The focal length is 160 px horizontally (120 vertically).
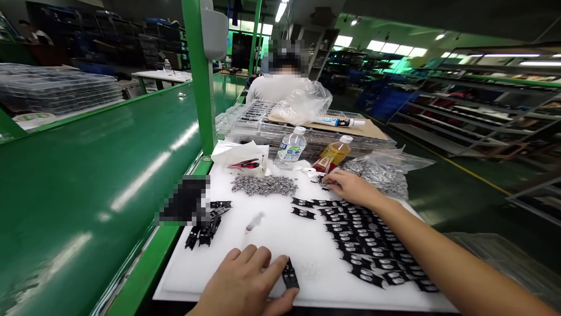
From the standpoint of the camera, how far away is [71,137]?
0.660 meters

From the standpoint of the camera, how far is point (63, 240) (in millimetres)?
1152

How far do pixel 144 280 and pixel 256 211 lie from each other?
23.9 cm

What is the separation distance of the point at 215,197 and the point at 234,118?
376 millimetres

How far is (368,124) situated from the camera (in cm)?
71.2

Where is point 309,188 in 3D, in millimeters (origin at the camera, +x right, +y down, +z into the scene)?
(81, 121, 488)

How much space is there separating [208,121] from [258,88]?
2.624 feet

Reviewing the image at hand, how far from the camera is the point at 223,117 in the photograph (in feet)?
2.101

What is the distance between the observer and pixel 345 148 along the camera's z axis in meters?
0.536

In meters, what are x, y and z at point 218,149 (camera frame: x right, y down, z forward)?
(-0.186, -0.032, 0.469)

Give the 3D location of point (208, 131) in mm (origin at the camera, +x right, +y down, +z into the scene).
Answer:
(-215, -106, 466)

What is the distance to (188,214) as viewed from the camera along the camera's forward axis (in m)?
0.321

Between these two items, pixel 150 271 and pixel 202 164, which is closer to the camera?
pixel 150 271

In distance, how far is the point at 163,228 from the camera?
291 millimetres

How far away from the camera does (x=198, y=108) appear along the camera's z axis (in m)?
0.421

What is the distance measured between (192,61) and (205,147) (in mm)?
278

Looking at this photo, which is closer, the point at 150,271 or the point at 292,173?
the point at 150,271

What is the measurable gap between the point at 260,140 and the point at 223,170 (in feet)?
0.680

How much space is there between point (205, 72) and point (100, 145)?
104.6 cm

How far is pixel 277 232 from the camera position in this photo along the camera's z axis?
33.9 centimetres
